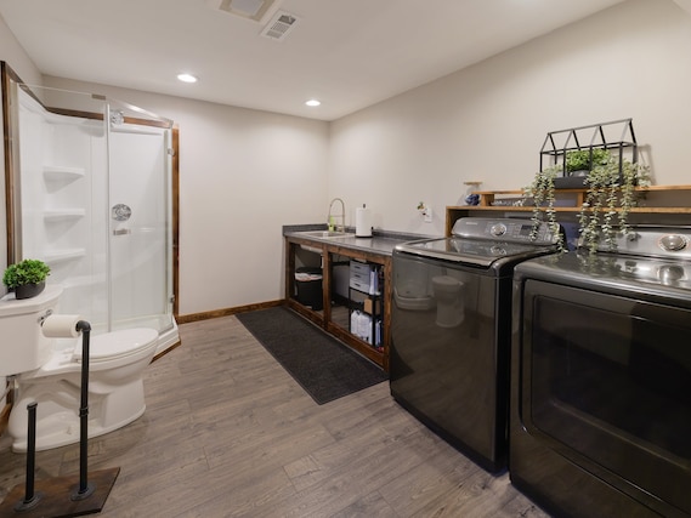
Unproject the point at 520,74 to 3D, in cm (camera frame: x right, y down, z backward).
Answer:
(117, -124, -238)

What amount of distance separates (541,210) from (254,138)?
301 centimetres

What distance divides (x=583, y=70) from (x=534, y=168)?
572mm

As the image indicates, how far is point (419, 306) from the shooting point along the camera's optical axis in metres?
2.02

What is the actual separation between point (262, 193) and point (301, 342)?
1.84m

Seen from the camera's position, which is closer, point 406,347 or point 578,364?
point 578,364

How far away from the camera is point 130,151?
3.12 meters

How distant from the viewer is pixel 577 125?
211 centimetres

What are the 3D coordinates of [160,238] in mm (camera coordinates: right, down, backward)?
(-1798, -200, -3276)

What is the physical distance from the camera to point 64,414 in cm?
183

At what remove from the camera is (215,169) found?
365 cm

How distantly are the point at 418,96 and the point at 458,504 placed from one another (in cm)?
301

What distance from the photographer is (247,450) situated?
179cm

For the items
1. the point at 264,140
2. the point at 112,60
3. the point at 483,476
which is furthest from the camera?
the point at 264,140

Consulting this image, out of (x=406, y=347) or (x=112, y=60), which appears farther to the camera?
(x=112, y=60)

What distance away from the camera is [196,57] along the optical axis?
2512 millimetres

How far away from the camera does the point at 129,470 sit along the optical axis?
1.62m

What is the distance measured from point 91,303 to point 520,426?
3361 millimetres

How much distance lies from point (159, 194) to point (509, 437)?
11.1ft

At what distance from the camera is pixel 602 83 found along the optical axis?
2.00 meters

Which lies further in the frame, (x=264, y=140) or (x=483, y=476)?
(x=264, y=140)

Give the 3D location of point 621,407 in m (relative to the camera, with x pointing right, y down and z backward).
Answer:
(0.99, 0.53, -1.29)

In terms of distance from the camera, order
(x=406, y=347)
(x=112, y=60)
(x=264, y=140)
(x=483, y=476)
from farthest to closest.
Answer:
(x=264, y=140) > (x=112, y=60) > (x=406, y=347) > (x=483, y=476)
